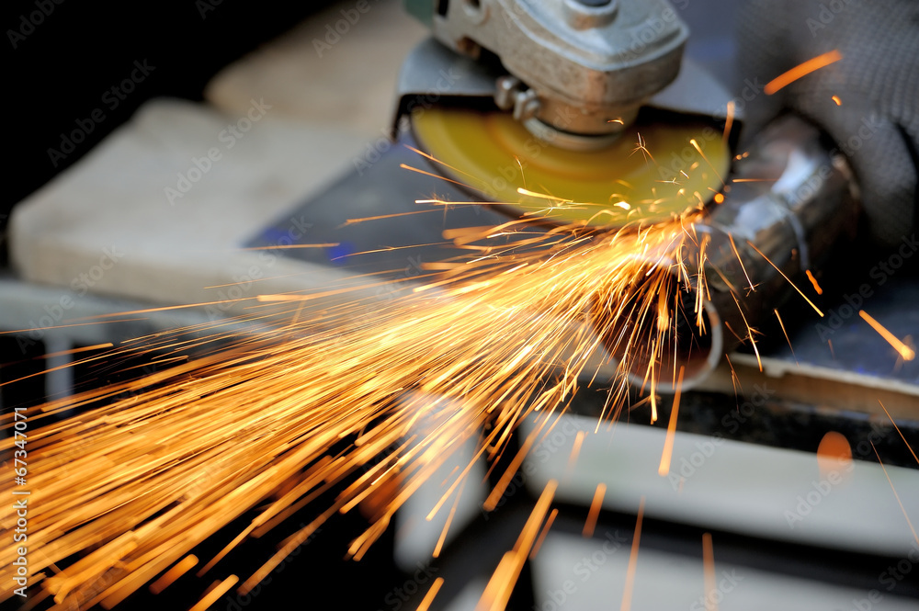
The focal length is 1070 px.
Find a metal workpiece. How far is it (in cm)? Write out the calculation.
Location: (758, 244)
Opposite edges: (664, 390), (822, 137)
Apparent size = √((822 - 664)² + (390 - 137)²) = 298 px
Actual size ≈ 11.4 cm
Distance from the camera = focal length · actual size / apparent size = 1070 · 11.4 / 298 = 40.9 cm
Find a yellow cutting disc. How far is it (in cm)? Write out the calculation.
Location: (580, 176)
Opposite edges: (420, 143), (720, 179)
Apparent size = √((720 - 420)² + (179 - 143)²) = 302 px
Actual size ≈ 12.1 cm
Distance from the camera = focal length · actual size / apparent size = 1070 · 12.1 / 302 = 42.9 cm
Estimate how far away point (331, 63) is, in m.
0.631
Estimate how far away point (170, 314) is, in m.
0.442
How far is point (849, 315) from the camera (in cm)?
43.5
